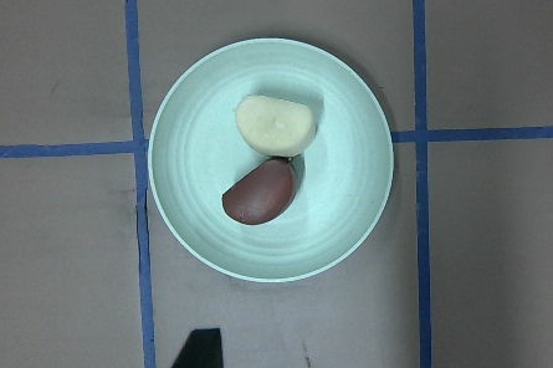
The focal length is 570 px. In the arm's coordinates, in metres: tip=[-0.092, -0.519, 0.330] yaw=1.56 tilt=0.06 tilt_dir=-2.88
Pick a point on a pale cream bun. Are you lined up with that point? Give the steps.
Pale cream bun: pixel (276, 123)
Going straight down, the gripper lands at: (371, 182)
Gap right in the picture: about -0.075 m
Gap up in the picture: about 0.051 m
Picture right, in the arm's axes = (cos(yaw), sin(yaw)) = (cos(1.56), sin(1.56)) = (0.011, 1.000)
Picture up, in the arm's axes = (-sin(yaw), cos(yaw)) = (-1.000, 0.011)
Move = gap right * picture right + gap up * picture up = -0.075 * (0.011, 1.000) + 0.051 * (-1.000, 0.011) = (-0.052, -0.074) m
New position = tip + move = (-0.092, -0.519) + (-0.052, -0.074) = (-0.144, -0.593) m
Distance to move = sqrt((-0.052)^2 + (-0.074)^2) = 0.090 m
Lined up (within 0.02 m)? 0.090 >= 0.02, so no
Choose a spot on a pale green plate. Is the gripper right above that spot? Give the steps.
Pale green plate: pixel (354, 169)
Going straight down, the gripper lands at: (371, 182)
Gap right in the picture: about -0.014 m
Gap up in the picture: about 0.010 m
Picture right, in the arm's axes = (cos(yaw), sin(yaw)) = (cos(1.56), sin(1.56)) = (0.011, 1.000)
Picture up, in the arm's axes = (-sin(yaw), cos(yaw)) = (-1.000, 0.011)
Move = gap right * picture right + gap up * picture up = -0.014 * (0.011, 1.000) + 0.010 * (-1.000, 0.011) = (-0.010, -0.014) m
New position = tip + move = (-0.092, -0.519) + (-0.010, -0.014) = (-0.102, -0.533) m
Distance to move = sqrt((-0.010)^2 + (-0.014)^2) = 0.017 m
Lined up (within 0.02 m)? 0.017 < 0.02, so yes
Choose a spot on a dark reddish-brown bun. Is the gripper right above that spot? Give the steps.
Dark reddish-brown bun: pixel (259, 192)
Going straight down, the gripper lands at: (371, 182)
Gap right in the picture: about -0.088 m
Gap up in the picture: about -0.003 m
Picture right, in the arm's axes = (cos(yaw), sin(yaw)) = (cos(1.56), sin(1.56)) = (0.011, 1.000)
Picture up, in the arm's axes = (-sin(yaw), cos(yaw)) = (-1.000, 0.011)
Move = gap right * picture right + gap up * picture up = -0.088 * (0.011, 1.000) + (-0.003) * (-1.000, 0.011) = (0.002, -0.088) m
New position = tip + move = (-0.092, -0.519) + (0.002, -0.088) = (-0.090, -0.607) m
Distance to move = sqrt(0.002^2 + (-0.088)^2) = 0.088 m
Lined up (within 0.02 m)? 0.088 >= 0.02, so no
